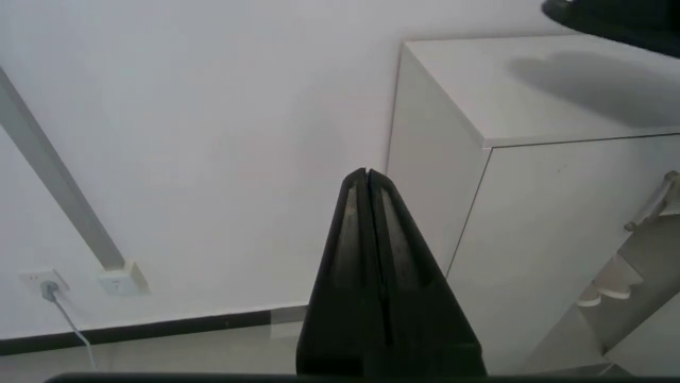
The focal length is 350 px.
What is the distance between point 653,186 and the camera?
1.297 feet

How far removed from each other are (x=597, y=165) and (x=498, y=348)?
423 mm

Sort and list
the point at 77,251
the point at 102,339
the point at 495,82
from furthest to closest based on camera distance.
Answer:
the point at 102,339, the point at 77,251, the point at 495,82

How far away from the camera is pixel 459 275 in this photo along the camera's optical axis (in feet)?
1.504

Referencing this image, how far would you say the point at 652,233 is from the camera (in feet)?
2.211

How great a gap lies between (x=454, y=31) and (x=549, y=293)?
41.9cm

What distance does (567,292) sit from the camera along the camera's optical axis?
1.757ft

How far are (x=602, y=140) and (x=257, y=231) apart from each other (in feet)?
1.937

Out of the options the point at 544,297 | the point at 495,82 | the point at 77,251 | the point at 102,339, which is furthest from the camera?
the point at 102,339

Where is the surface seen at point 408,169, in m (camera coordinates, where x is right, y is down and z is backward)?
(0.107, -0.039, -0.544)

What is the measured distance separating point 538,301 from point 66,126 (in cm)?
76.8

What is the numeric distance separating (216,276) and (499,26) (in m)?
0.743

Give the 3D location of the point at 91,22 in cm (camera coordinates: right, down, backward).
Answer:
(-31.2, -21.6, -43.5)

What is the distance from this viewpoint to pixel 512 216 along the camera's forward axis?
39.2 cm

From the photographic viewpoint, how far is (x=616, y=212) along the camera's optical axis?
1.371 ft

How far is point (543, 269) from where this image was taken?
0.480m

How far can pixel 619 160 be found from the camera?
35.7cm

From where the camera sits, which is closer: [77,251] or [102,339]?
[77,251]

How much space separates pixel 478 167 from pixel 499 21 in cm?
30.2

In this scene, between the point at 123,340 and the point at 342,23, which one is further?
the point at 123,340

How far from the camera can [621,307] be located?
0.759 meters

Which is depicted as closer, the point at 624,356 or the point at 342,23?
the point at 342,23

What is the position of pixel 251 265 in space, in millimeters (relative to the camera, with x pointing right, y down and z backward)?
(-202, 161, -798)
